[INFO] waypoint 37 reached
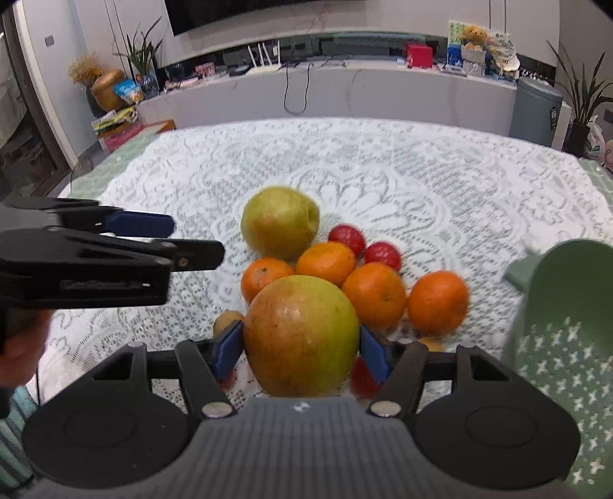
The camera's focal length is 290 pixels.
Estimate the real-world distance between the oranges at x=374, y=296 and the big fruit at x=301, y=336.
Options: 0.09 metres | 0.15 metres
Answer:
0.09 metres
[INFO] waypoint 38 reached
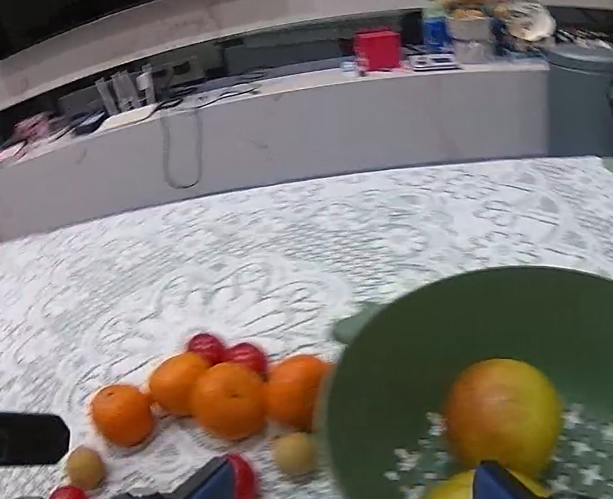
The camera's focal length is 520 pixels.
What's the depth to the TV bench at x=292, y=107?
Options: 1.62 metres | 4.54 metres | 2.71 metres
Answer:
1.62 metres
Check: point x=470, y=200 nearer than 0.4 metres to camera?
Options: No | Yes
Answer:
No
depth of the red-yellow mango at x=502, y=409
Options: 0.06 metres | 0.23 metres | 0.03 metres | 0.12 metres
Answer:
0.23 metres
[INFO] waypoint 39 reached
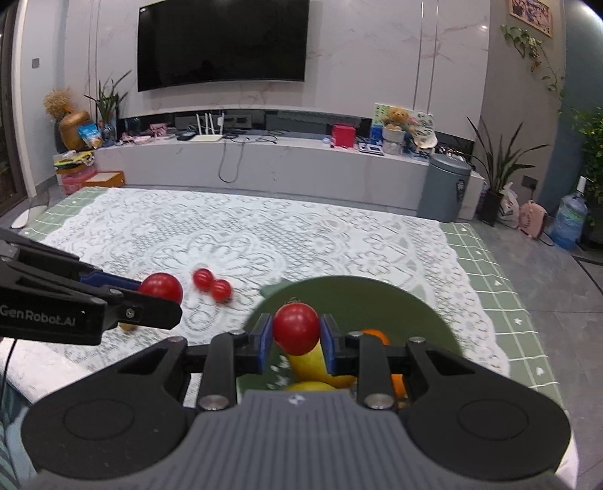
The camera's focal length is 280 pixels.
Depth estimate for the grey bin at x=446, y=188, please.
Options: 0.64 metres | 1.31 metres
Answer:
1.31 metres
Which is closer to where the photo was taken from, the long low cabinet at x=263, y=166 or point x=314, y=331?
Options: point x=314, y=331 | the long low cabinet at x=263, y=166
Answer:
point x=314, y=331
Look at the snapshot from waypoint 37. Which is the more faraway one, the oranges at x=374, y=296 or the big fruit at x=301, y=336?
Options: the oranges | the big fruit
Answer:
the oranges
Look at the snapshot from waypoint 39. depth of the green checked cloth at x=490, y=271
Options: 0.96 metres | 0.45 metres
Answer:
0.45 metres
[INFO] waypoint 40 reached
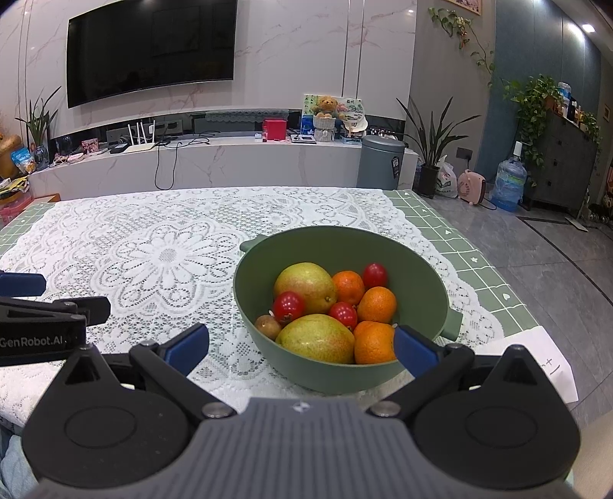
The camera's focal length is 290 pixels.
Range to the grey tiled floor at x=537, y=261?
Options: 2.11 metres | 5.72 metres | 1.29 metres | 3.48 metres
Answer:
1.29 metres
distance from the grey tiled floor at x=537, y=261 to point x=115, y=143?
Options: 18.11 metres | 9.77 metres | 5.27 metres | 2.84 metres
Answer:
2.84 metres
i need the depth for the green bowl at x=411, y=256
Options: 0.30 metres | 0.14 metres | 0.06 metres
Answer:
0.30 metres
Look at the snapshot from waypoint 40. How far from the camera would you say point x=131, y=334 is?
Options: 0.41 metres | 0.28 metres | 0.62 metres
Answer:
0.28 metres
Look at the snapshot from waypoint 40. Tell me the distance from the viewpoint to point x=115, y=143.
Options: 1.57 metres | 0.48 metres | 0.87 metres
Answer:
1.57 metres
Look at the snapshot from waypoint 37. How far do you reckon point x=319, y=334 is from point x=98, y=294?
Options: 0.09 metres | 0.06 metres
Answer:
0.09 metres
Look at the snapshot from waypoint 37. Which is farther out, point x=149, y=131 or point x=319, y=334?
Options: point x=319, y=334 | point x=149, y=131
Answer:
point x=149, y=131
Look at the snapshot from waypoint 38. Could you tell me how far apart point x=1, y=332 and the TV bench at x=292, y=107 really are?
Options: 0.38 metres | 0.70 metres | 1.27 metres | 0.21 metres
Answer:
1.27 metres
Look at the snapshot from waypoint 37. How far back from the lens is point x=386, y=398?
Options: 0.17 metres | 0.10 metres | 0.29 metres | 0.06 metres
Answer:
0.06 metres
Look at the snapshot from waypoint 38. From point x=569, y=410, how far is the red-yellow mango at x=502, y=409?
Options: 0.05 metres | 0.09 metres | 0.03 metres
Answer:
0.09 metres
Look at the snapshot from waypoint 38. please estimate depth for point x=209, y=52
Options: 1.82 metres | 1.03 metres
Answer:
1.82 metres
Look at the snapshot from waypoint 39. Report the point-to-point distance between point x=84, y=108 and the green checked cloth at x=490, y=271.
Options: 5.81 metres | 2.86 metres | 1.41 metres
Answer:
2.86 metres
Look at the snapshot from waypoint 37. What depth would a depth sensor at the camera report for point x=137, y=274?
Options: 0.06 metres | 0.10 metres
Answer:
0.10 metres
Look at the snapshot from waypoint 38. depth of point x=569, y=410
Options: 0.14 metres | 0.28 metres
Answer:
0.28 metres
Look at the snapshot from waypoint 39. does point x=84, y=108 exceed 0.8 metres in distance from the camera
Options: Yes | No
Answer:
Yes
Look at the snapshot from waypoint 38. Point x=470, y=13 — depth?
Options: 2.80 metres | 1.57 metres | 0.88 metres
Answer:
1.57 metres
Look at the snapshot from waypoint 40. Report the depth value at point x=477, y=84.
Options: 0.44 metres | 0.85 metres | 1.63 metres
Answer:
1.63 metres
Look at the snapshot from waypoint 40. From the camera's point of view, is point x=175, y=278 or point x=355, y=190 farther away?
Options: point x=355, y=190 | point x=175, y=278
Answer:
point x=355, y=190
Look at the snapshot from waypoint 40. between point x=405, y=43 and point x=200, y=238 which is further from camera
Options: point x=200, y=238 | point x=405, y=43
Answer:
point x=405, y=43
